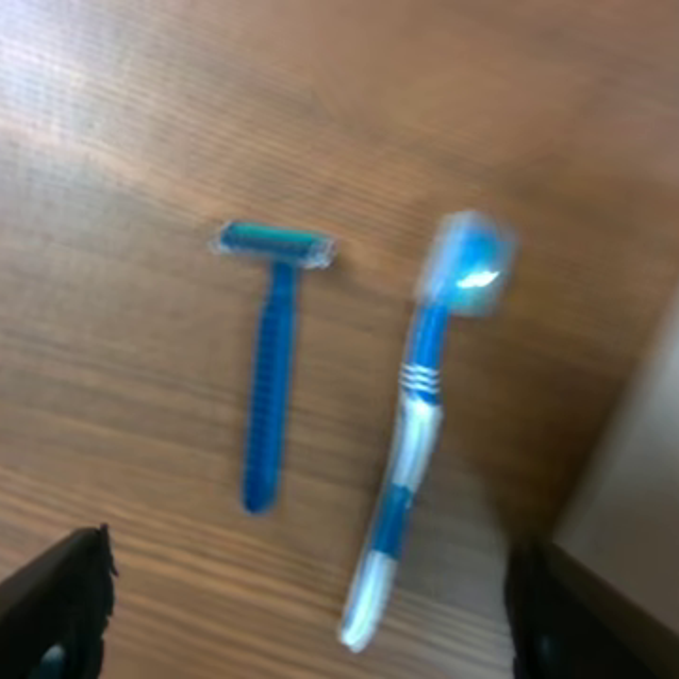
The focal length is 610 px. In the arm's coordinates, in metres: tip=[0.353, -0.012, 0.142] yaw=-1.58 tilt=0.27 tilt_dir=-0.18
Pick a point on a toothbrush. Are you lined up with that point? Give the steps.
Toothbrush: at (468, 263)
Where the gripper would land: (294, 354)
Offset right in the image ≈ 0.067 m
Offset up in the image ≈ 0.037 m
Image right, in the arm's axes = (cos(yaw), sin(yaw)) = (cos(-1.58), sin(-1.58)) = (-0.009, -1.000)
Image up, in the arm's axes = (-sin(yaw), cos(yaw)) = (1.000, -0.009)
Move = offset right × image right + offset up × image up = 0.067 × (-0.009, -1.000) + 0.037 × (1.000, -0.009) = (0.036, -0.067) m
Goal = tip + move = (0.353, -0.012) + (0.036, -0.067) = (0.389, -0.079) m
Length of the move = √(0.036² + (-0.067)²) = 0.076 m
Lined up (within 0.02 m)? 0.076 ≥ 0.02, so no
